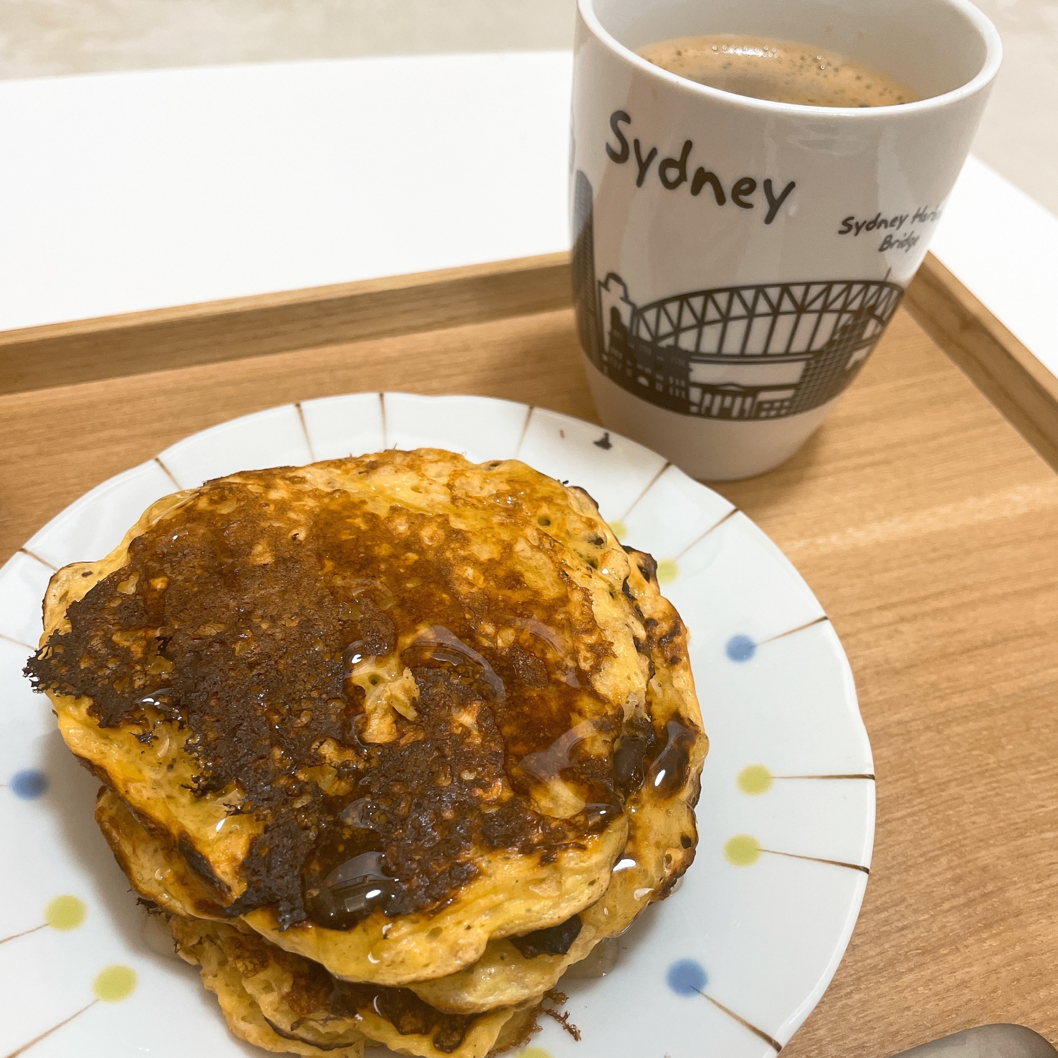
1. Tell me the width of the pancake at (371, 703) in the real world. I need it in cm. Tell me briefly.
12.5 cm or so.
